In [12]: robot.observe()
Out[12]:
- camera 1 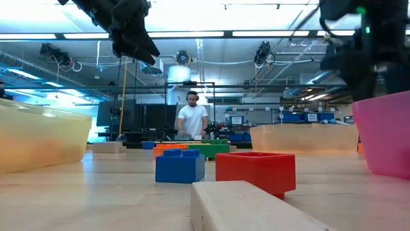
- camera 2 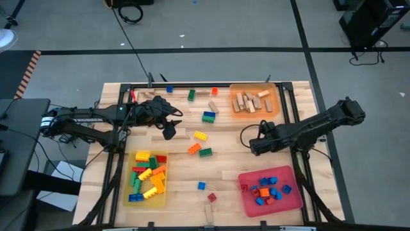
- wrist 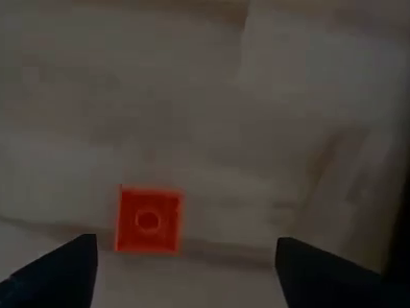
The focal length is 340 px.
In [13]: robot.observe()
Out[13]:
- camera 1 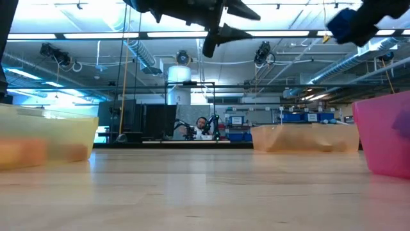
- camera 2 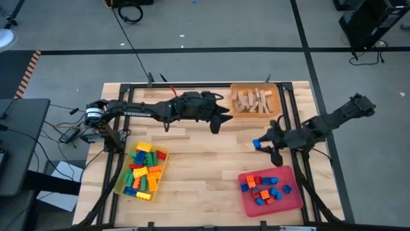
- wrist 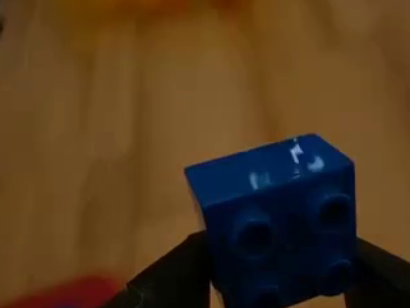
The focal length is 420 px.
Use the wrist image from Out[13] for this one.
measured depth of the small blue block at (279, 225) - 8.8 centimetres
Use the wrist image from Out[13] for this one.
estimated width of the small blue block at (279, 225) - 3.2 centimetres
